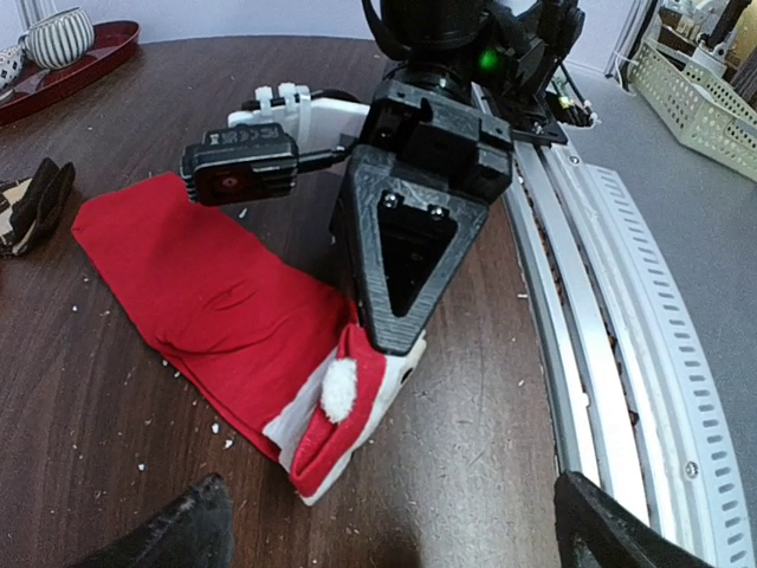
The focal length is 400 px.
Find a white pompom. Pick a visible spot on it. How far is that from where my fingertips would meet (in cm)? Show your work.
Where the fingertips would meet: pixel (393, 498), depth ≈ 9.3 cm
White pompom: pixel (340, 381), depth ≈ 13.9 cm
Forward = object depth - fingertip depth = 13.9 - 9.3 = 4.6 cm
Right of the fingertips ≈ -1.9 cm
Down from the fingertips ≈ -2.2 cm
Distance = √(forward² + right² + down²) = √(4.6² + (-1.9)² + (-2.2)²) = 5.4 cm
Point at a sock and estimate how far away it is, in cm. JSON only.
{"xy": [266, 337], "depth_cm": 19.1}
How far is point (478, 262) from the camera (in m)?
0.244
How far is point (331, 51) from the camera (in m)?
0.424
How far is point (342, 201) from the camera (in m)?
0.179
